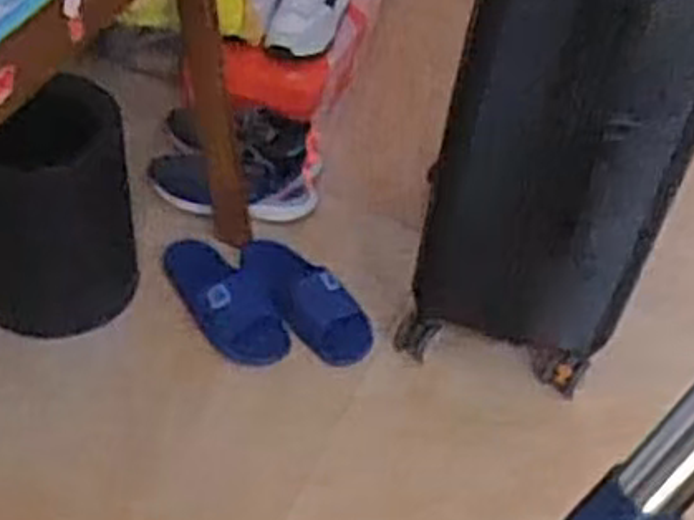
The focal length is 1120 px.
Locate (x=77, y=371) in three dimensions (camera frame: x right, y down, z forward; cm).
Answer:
(-39.4, 16.3, 161.8)

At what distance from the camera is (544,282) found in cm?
155.2

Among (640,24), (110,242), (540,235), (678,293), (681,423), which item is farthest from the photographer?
(678,293)

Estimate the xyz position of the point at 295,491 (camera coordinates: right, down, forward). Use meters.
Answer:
(-0.071, 0.320, 1.538)

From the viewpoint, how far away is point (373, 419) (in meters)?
1.66

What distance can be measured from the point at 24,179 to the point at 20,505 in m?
0.44

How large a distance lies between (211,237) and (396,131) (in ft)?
1.49

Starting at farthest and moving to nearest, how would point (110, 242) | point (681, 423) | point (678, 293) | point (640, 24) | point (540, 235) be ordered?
point (678, 293)
point (110, 242)
point (540, 235)
point (640, 24)
point (681, 423)

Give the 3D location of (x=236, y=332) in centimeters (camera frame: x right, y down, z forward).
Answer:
(-16.8, 10.9, 168.7)

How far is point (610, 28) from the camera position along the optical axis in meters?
1.23

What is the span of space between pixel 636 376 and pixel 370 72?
0.75 metres

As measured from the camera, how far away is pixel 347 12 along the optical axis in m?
2.06

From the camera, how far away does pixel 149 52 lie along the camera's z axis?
2.01 m

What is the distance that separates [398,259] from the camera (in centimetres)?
189.3

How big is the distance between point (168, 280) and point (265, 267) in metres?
0.15

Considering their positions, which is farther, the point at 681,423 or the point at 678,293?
the point at 678,293

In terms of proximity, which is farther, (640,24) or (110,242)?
(110,242)

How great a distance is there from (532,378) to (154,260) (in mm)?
603

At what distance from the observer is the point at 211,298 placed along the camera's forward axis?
5.565 feet

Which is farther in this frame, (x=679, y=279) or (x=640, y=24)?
(x=679, y=279)

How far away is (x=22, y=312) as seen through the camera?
5.422ft

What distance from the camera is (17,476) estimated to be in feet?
4.90

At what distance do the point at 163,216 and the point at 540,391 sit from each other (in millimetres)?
675
